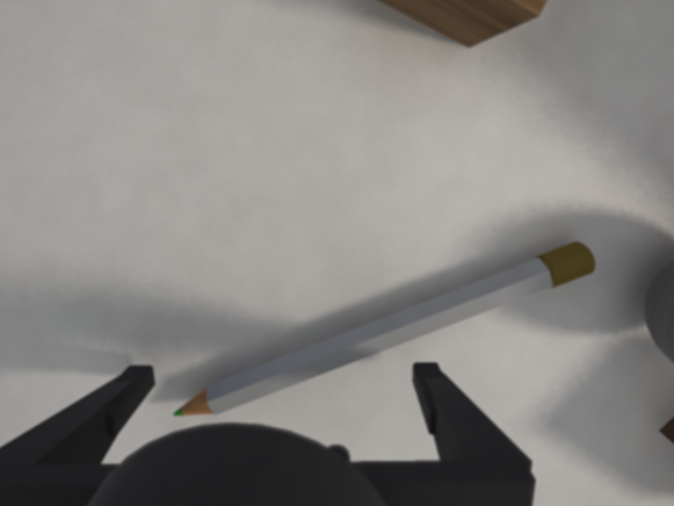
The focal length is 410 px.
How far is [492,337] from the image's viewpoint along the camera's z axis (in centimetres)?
14.2

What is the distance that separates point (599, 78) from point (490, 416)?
117mm

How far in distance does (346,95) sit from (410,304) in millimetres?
68

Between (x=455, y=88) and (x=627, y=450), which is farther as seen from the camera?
(x=627, y=450)

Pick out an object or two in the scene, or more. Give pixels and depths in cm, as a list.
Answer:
- pencil (395, 330): 12.7 cm

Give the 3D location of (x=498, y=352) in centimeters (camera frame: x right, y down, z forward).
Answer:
(5.6, 3.5, 14.4)

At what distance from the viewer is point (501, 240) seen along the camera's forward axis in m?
0.131

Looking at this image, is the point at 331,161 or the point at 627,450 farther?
the point at 627,450

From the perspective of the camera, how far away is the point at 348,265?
13.0 centimetres

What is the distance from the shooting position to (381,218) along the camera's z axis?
0.415 feet

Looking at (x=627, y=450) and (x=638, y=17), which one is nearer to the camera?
(x=638, y=17)

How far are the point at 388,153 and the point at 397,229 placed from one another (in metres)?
0.023

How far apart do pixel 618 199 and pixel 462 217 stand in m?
0.050

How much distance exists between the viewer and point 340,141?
11.9cm

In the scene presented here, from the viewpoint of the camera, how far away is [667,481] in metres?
0.168

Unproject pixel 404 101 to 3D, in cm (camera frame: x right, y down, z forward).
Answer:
(1.9, -4.3, 11.6)

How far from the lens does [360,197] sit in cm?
12.4

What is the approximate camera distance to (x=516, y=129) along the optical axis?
12.1 centimetres
